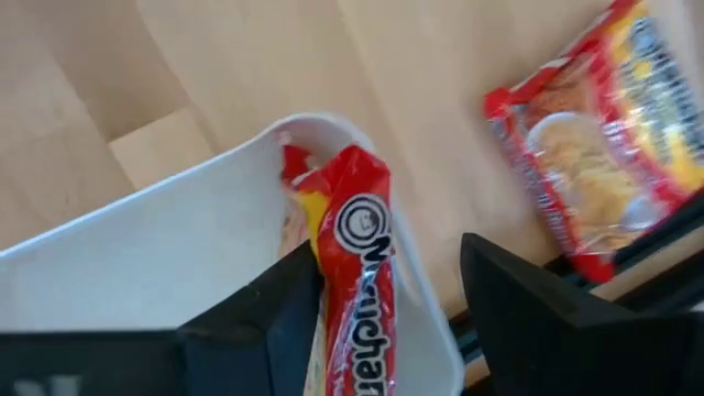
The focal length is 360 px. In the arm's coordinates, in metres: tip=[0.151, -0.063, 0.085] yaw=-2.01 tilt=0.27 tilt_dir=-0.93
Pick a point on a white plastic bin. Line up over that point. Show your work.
White plastic bin: pixel (147, 260)
Spot straight below the gripper: (386, 260)
Error right in the image ≈ -0.107 m
Error up in the image ≈ -0.022 m
Image right, in the arm's axes = (cos(yaw), sin(yaw)) = (cos(-2.01), sin(-2.01)) = (-0.425, -0.905)
Image up, in the arm's axes = (-sin(yaw), cos(yaw)) = (0.905, -0.425)
Move = error right · image right + error up · image up = -0.107 · (-0.425, -0.905) + (-0.022) · (0.905, -0.425) = (0.026, 0.106) m
New position = tip + move = (0.151, -0.063) + (0.026, 0.106) = (0.177, 0.043) m
Distance to move = √(0.026² + 0.106²) = 0.109 m
Lined up before the move (within 0.02 m)? 0.109 ≥ 0.02, so no
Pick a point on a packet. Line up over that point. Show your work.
Packet: pixel (580, 133)
Spot straight below the gripper: (386, 260)
Error right in the image ≈ 0.120 m
Error up in the image ≈ 0.043 m
Image right, in the arm's axes = (cos(yaw), sin(yaw)) = (cos(-2.01), sin(-2.01)) = (-0.425, -0.905)
Image up, in the arm's axes = (-sin(yaw), cos(yaw)) = (0.905, -0.425)
Move = error right · image right + error up · image up = 0.120 · (-0.425, -0.905) + 0.043 · (0.905, -0.425) = (-0.012, -0.127) m
New position = tip + move = (0.151, -0.063) + (-0.012, -0.127) = (0.139, -0.190) m
Distance to move = √((-0.012)² + (-0.127)²) = 0.128 m
Lined up before the move (within 0.02 m)? 0.128 ≥ 0.02, so no
